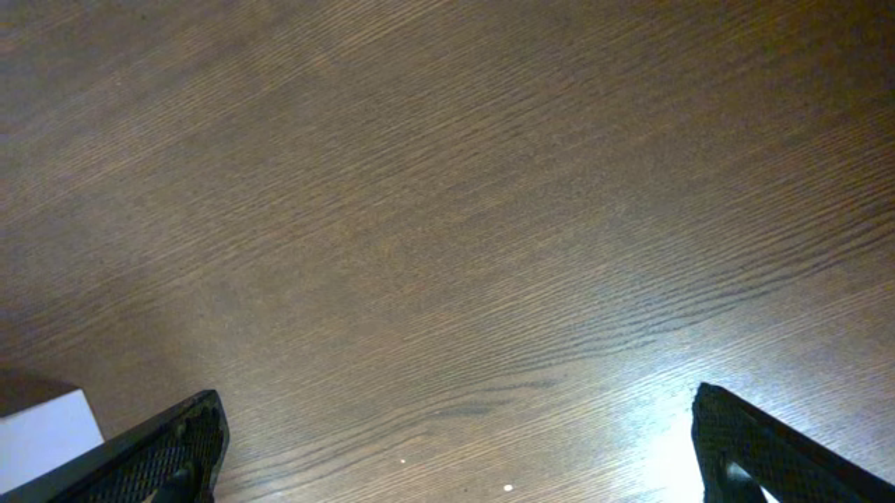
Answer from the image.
Question: The distance from the gripper fingertips to the box at (42, 422) is what?
Answer: approximately 0.363 metres

